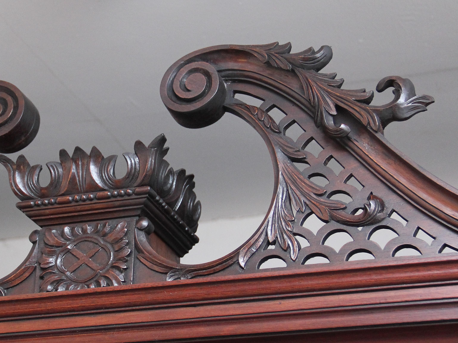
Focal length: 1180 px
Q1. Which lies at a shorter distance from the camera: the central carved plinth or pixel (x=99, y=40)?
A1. The central carved plinth.

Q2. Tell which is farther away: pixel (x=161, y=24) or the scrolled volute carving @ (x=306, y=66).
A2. Pixel (x=161, y=24).

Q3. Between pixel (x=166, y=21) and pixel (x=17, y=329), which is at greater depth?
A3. Pixel (x=166, y=21).

